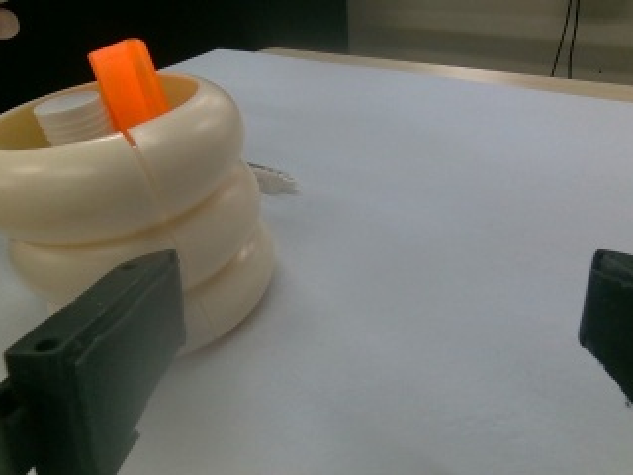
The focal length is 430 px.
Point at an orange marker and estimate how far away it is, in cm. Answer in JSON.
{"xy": [133, 95], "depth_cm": 17.8}
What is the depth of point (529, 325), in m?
0.181
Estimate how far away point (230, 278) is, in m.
0.179
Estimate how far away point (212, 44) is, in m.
1.064
